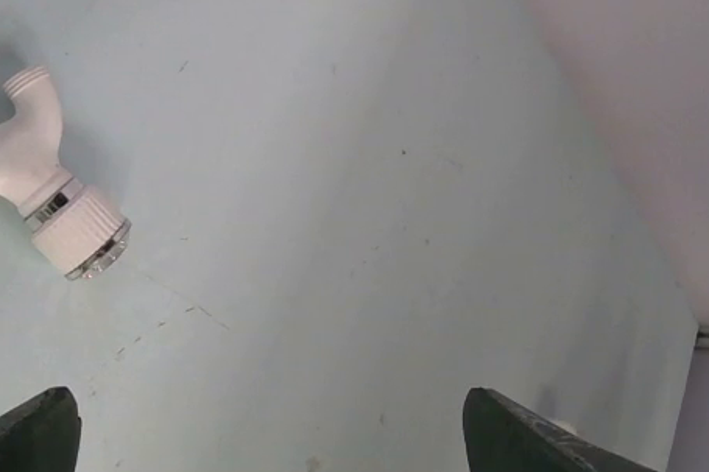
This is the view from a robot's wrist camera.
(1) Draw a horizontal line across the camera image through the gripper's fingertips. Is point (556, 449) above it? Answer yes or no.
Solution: no
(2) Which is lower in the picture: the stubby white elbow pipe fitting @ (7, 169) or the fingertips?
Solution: the fingertips
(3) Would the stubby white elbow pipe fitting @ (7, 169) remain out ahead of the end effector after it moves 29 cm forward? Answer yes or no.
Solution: no
